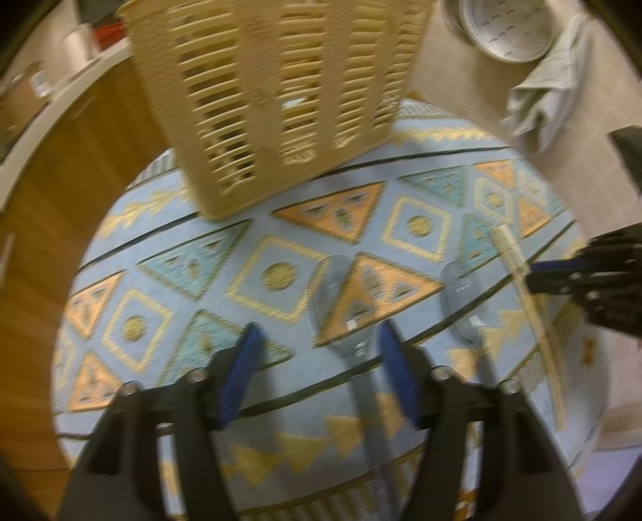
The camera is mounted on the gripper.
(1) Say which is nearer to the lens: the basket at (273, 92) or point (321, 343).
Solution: basket at (273, 92)
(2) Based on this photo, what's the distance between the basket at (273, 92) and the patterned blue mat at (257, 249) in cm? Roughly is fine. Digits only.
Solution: 9
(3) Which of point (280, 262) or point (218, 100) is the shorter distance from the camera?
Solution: point (218, 100)
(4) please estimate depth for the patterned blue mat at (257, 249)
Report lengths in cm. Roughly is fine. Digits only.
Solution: 15
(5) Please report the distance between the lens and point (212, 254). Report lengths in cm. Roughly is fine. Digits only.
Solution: 15
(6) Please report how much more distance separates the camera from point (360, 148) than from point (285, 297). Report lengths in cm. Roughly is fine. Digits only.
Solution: 5
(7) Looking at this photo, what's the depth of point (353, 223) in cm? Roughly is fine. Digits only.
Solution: 16
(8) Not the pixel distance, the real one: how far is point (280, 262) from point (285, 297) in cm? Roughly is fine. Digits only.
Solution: 2
